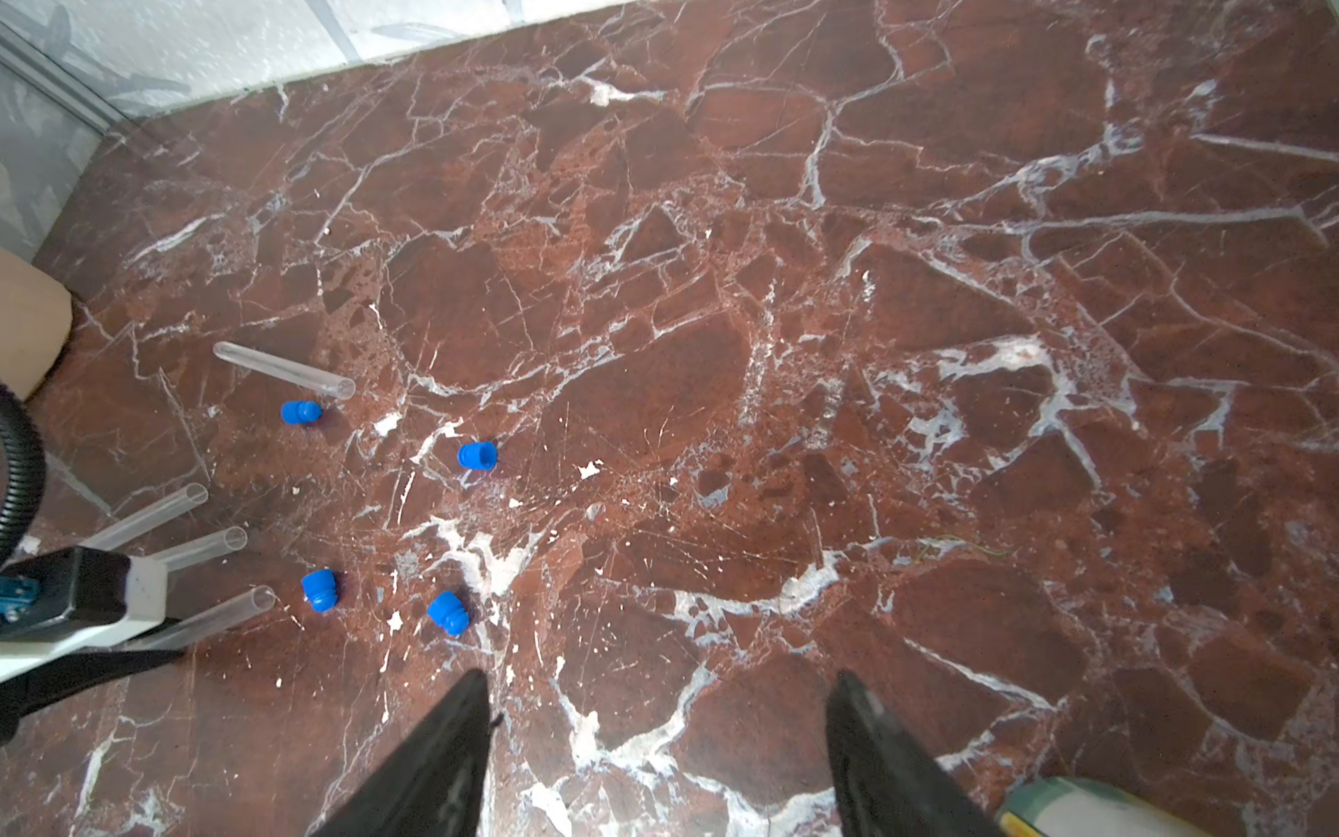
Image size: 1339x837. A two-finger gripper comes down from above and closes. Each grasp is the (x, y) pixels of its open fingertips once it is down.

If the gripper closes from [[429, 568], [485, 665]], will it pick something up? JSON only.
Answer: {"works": true}

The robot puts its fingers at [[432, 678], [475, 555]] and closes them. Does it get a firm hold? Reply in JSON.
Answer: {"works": true}

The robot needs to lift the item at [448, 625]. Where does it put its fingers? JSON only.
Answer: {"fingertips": [[432, 640], [479, 589]]}

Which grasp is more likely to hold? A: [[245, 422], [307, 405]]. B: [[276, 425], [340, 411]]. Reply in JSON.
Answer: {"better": "B", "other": "finger_hits_object"}

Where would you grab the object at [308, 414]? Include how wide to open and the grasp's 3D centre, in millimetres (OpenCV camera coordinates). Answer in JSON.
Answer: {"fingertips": [[284, 428], [333, 401]], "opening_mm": 43, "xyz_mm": [-253, -5, 345]}

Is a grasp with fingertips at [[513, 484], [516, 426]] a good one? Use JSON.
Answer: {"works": false, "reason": "misses"}

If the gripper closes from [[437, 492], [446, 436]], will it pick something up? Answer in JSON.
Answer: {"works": false, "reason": "misses"}

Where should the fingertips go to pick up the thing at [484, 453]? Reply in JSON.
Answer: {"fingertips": [[479, 488], [484, 430]]}

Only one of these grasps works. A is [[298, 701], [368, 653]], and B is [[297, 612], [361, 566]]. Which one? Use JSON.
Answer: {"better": "B", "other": "misses"}

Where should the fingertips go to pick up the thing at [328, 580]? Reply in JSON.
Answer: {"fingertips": [[306, 608], [353, 573]]}

